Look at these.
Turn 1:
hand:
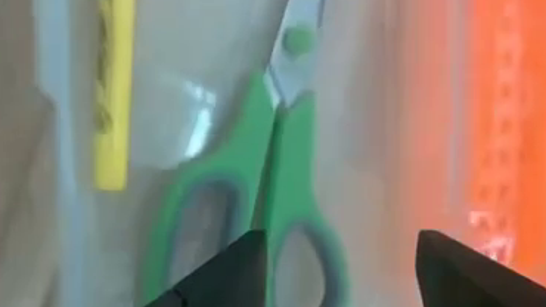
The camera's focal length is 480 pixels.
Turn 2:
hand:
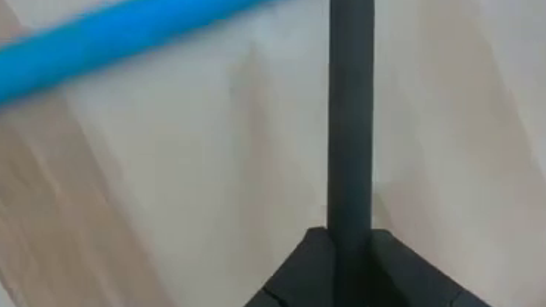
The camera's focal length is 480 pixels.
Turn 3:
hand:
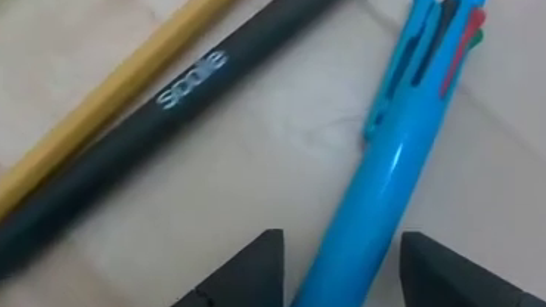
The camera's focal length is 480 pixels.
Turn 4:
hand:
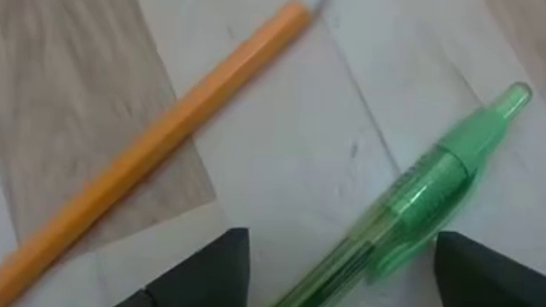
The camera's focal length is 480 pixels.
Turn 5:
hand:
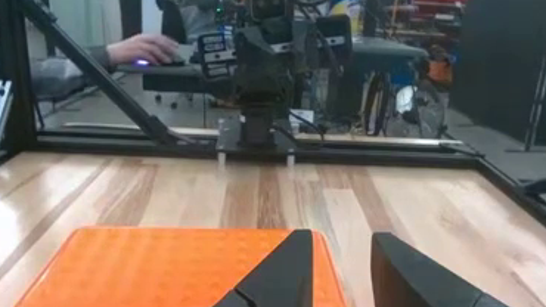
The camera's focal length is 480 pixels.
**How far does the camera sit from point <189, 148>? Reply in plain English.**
Point <189, 148> lies at roughly 76.2 cm from the camera.

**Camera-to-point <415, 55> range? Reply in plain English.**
Relative to the camera, point <415, 55> sits at a depth of 125.4 cm.

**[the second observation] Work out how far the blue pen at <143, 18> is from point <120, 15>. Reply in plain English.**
The distance separating the blue pen at <143, 18> and point <120, 15> is roughly 0.6 cm.

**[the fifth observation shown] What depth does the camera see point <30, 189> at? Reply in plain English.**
The distance from the camera to point <30, 189> is 61.6 cm.

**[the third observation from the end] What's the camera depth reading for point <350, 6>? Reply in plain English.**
Along the camera's viewing axis, point <350, 6> is 12.4 cm out.

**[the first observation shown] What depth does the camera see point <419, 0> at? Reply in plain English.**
Point <419, 0> lies at roughly 18.7 cm from the camera.

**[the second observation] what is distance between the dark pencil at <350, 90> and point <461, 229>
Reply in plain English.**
The dark pencil at <350, 90> and point <461, 229> are 10.3 cm apart.

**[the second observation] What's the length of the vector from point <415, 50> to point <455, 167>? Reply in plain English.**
As the crow flies, point <415, 50> to point <455, 167> is 4.5 cm.

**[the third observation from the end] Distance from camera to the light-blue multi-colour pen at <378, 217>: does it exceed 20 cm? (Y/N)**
N

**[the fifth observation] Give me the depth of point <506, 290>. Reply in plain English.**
Seen from the camera, point <506, 290> lies at a depth of 44.2 cm.

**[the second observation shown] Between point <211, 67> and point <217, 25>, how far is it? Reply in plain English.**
The real-world distance between point <217, 25> and point <211, 67> is approximately 1.3 cm.

